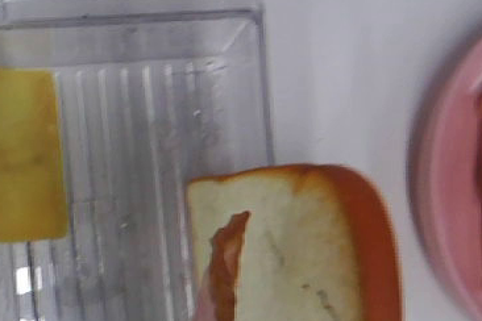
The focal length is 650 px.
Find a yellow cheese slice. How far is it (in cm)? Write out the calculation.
Position in the image: (12, 140)
Edges: (8, 67), (20, 241)
Size in the image = √((20 - 8)² + (241 - 67)²) = 174 px
Physical size ≈ 8.3 cm
Depth = focal length · physical size / size in the image = 650 · 8.3 / 174 = 31.0 cm
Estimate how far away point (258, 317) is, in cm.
27.5
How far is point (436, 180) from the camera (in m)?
0.333
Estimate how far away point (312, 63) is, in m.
0.349
